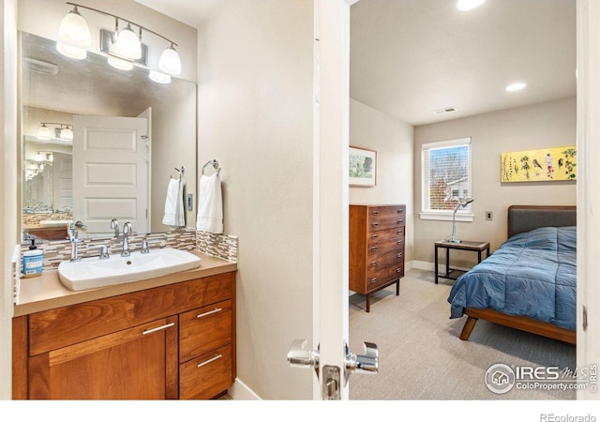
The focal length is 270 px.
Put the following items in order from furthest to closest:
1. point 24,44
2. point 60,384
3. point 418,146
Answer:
point 418,146 > point 24,44 > point 60,384

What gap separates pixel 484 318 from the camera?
2217 millimetres

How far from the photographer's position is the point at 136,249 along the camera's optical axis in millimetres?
1772

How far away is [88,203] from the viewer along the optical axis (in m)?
1.63

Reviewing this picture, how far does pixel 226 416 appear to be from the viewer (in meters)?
0.54

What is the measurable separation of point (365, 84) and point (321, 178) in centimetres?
276

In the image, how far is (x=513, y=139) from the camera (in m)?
3.57

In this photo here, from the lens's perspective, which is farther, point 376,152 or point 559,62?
point 376,152

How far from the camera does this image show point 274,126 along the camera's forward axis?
1.38m

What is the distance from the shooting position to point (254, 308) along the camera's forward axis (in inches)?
59.0

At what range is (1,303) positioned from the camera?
28.6 inches

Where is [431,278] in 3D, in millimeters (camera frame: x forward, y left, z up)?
(4000, -1984, -1024)

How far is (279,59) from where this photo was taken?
1.35 m

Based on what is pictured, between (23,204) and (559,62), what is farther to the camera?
(559,62)

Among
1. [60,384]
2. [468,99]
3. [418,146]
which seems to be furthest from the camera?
[418,146]

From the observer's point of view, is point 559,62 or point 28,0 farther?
point 559,62

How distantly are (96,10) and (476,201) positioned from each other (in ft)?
15.2

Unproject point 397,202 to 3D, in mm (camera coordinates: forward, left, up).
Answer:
(4164, -1521, 140)

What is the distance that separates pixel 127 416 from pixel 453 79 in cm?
334

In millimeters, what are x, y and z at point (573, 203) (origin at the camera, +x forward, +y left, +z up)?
(3148, -3240, 83)

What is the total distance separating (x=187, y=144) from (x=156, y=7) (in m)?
0.89

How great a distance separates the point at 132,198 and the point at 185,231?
40 cm

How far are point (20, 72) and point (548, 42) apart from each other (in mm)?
3428
